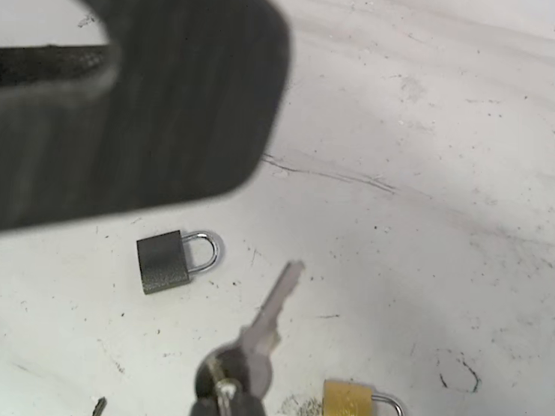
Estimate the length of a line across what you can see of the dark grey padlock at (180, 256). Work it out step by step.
Real size ≈ 5.3 cm
Edge pixels: (140, 267), (221, 246)
Size in the image = sqrt((221 - 140)^2 + (267 - 246)^2) = 84 px
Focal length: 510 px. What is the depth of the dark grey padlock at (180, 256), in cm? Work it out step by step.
Distance = focal length * real size / size in the image = 510 * 5.3 / 84 = 32.2 cm
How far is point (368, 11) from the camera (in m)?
0.44
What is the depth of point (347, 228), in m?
0.33
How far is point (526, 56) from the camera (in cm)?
39.9
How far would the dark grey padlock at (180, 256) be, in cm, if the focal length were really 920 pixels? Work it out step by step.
Distance = focal length * real size / size in the image = 920 * 5.3 / 84 = 58.0 cm
